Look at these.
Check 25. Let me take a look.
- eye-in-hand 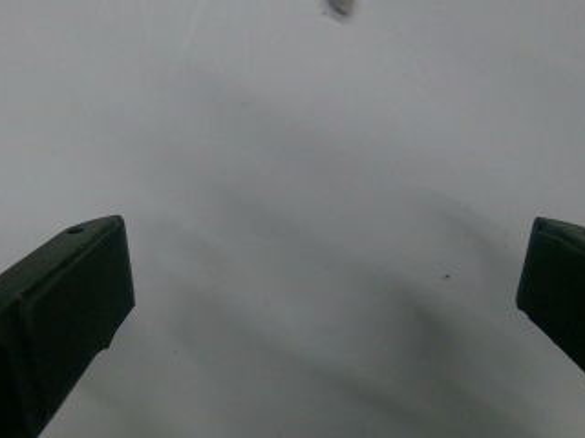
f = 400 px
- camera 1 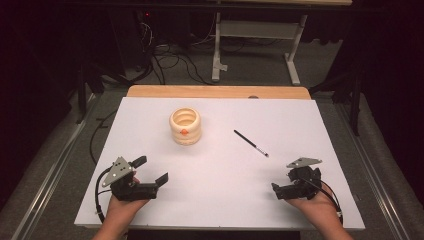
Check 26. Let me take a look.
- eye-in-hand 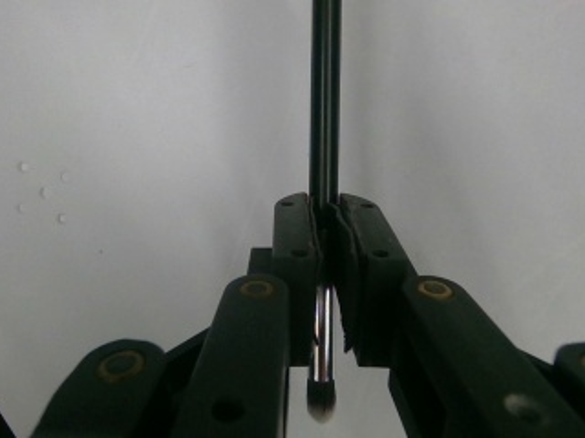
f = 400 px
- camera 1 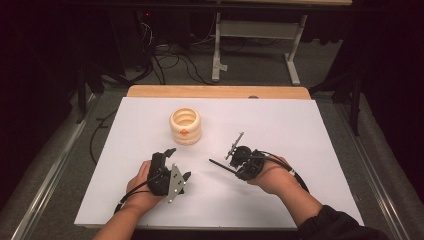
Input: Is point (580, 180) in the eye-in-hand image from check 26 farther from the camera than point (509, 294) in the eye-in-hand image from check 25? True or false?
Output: True
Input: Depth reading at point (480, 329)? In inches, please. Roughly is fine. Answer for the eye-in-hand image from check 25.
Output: 4 inches
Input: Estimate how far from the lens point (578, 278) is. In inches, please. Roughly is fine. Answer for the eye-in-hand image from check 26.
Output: 6 inches
